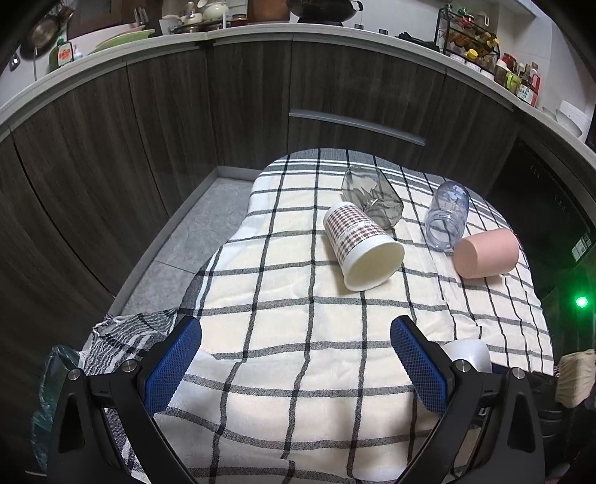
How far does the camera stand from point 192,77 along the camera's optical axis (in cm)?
69.6

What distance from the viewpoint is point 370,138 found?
0.873 m

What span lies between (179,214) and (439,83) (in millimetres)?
1228

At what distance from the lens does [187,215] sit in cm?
102.1

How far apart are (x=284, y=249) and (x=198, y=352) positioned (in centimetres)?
16.1

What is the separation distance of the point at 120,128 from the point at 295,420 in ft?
2.604

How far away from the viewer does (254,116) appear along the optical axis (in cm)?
91.6

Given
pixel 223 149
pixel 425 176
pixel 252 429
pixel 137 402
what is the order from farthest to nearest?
pixel 223 149 → pixel 425 176 → pixel 252 429 → pixel 137 402

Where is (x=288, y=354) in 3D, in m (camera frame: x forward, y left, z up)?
(0.202, 0.009, -0.108)

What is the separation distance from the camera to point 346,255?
230 millimetres

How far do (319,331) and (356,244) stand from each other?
9.6 centimetres

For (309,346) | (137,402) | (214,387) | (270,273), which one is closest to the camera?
(137,402)

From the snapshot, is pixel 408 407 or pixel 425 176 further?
pixel 425 176

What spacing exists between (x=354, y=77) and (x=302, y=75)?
0.669 ft

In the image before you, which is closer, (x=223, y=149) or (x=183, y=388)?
(x=183, y=388)

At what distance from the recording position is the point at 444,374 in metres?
0.059

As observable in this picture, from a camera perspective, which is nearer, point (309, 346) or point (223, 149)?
point (309, 346)

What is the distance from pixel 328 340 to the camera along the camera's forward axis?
0.705 ft

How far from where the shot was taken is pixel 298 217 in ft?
1.096

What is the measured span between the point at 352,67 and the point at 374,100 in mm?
160

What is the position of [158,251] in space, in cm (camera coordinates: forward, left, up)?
(84.8, 59.0, -3.5)

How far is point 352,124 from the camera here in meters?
0.851

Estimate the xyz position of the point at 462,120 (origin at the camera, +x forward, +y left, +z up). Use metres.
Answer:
(0.666, -0.671, 0.505)
